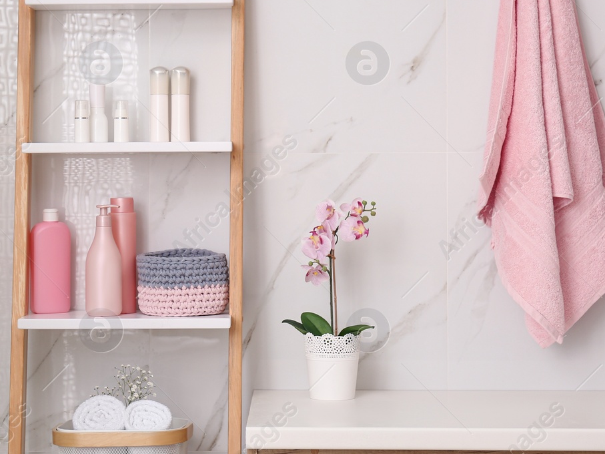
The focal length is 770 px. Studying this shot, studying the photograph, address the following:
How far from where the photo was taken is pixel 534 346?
66.3 inches

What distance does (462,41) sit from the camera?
1.65 m

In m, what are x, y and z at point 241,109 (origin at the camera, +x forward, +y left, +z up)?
(1.53, 0.12, 0.24)

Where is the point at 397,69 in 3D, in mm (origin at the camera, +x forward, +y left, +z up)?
(1641, -198, 333)

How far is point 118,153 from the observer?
1.57 m

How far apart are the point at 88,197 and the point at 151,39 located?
361 millimetres

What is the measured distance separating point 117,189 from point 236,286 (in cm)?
34

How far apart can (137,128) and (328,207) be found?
0.45m

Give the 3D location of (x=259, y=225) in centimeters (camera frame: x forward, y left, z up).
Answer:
(164, 9, 0)

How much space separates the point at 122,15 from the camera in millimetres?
1594

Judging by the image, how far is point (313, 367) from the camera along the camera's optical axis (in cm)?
154

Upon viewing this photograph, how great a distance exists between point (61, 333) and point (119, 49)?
617 millimetres

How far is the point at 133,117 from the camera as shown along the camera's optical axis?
5.27ft

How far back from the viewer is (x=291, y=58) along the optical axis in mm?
1624

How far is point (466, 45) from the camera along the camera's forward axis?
1.65m

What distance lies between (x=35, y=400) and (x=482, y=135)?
1.10 metres

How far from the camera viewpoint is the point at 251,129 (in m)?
1.63

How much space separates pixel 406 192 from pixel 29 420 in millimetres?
934
